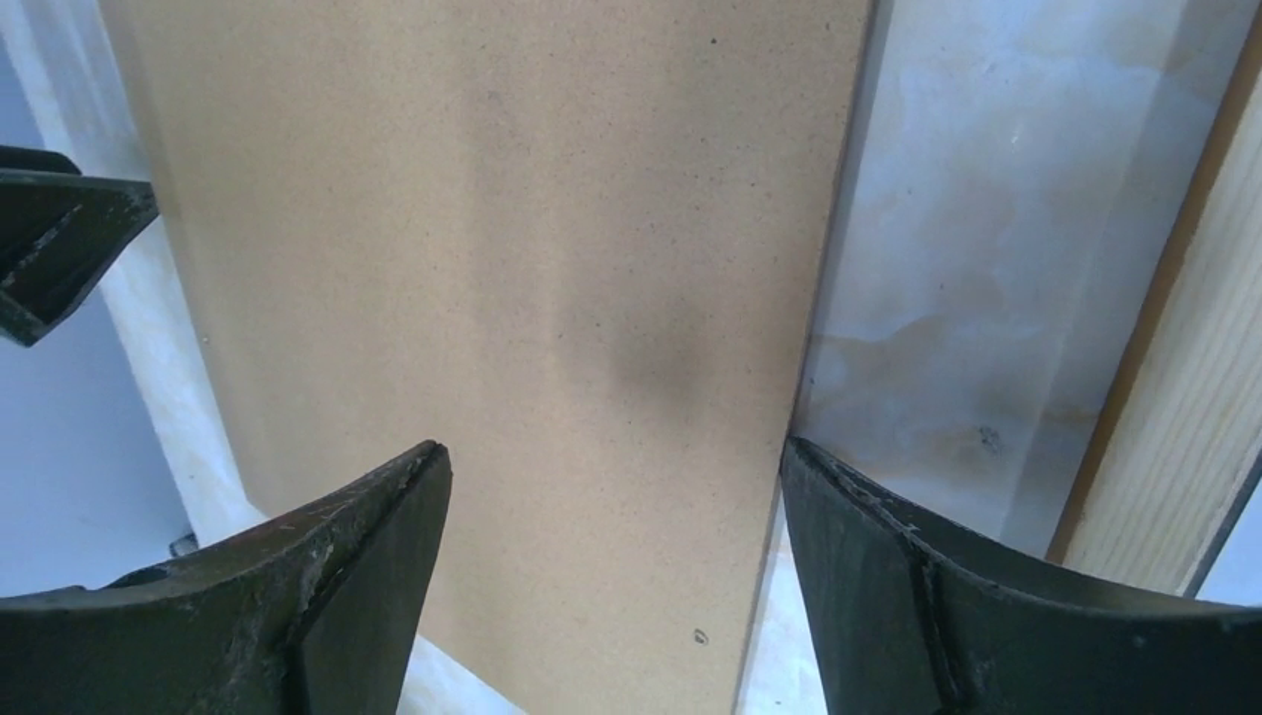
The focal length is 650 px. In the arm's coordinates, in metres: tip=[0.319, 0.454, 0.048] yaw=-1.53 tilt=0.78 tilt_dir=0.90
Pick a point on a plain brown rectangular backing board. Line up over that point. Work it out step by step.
Plain brown rectangular backing board: at (497, 192)
Where the gripper would land: (669, 414)
Gap right in the picture ≈ -0.053 m
Gap up in the picture ≈ 0.051 m
Picture right, in the arm's axes = (cos(yaw), sin(yaw)) = (cos(-1.53), sin(-1.53)) = (0.041, -0.999)
Picture up, in the arm's axes = (-sin(yaw), cos(yaw)) = (0.999, 0.041)
Move = gap right * picture right + gap up * picture up = -0.053 * (0.041, -0.999) + 0.051 * (0.999, 0.041) = (0.049, 0.055) m
Target = tip + move = (0.319, 0.454) + (0.049, 0.055) = (0.368, 0.509) m
Length of the move = sqrt(0.049^2 + 0.055^2) = 0.074 m
Lined up already (within 0.02 m)? 0.074 >= 0.02, so no
